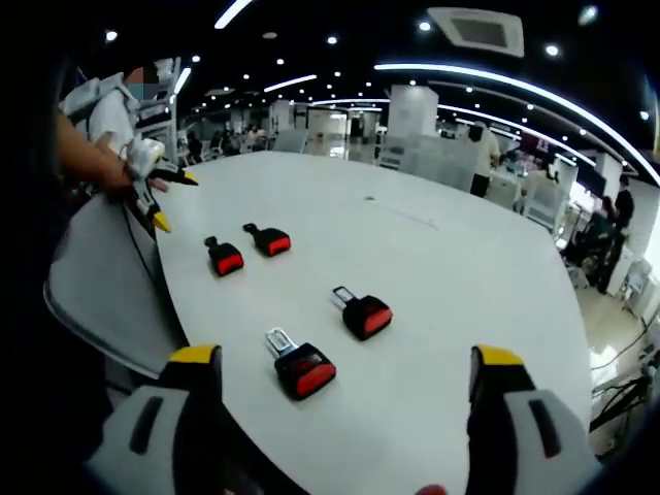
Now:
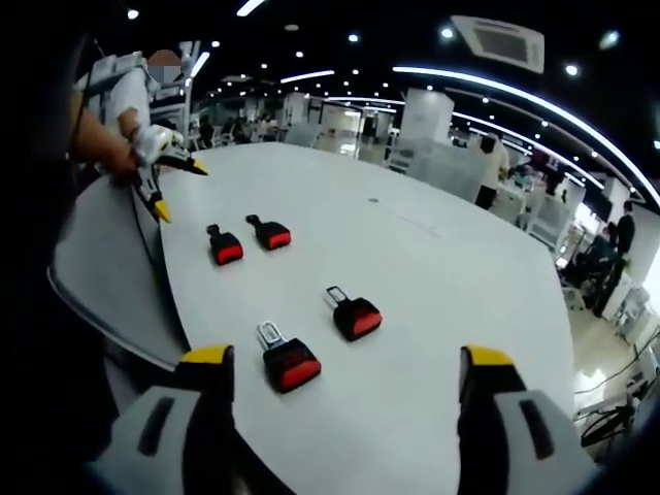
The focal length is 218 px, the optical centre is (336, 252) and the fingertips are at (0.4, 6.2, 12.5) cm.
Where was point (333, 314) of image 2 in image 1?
[342, 314]
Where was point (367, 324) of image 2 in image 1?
[378, 321]
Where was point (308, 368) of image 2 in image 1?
[323, 373]
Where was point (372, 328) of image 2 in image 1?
[383, 325]
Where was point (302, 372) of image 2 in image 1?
[317, 377]
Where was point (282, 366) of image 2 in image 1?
[296, 373]
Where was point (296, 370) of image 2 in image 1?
[310, 376]
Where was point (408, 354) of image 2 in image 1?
[421, 348]
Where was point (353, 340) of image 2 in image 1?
[365, 339]
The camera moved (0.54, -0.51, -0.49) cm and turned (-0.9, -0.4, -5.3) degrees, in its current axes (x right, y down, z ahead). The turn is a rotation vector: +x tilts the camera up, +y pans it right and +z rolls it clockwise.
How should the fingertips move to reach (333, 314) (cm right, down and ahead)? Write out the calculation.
In image 1: (342, 314)
Lens distortion: small
Without the rotation = (342, 314) rotated by (0.9, 0.4, 5.3) degrees = (338, 311)
Parallax in x = 338 - 333 = 5 px, too small to triangulate
Depth: about 27.4 cm
Right of the camera = (x - centre x) * depth / focal length = (333 - 336) * 27.4 / 218 = -0.4 cm
Down from the camera = (y - centre y) * depth / focal length = (314 - 252) * 27.4 / 218 = 7.8 cm
From the fingertips = (right, down, depth) - fingertips = (-0.4, 7.8, 27.4) - (0.4, 6.2, 12.5) = (-0.8, 1.6, 14.9) cm
Is that point where the fingertips would close? no
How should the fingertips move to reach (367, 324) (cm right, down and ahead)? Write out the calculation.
In image 1: (378, 321)
Lens distortion: small
Without the rotation = (378, 321) rotated by (0.9, 0.4, 5.3) degrees = (373, 321)
Parallax in x = 373 - 367 = 6 px, too small to triangulate
Depth: about 25.6 cm
Right of the camera: about 3.8 cm
Down from the camera: about 8.8 cm
From the fingertips = (right, down, depth) - fingertips = (3.8, 8.8, 25.6) - (0.4, 6.2, 12.5) = (3.4, 2.6, 13.1) cm
Is that point where the fingertips would close? no
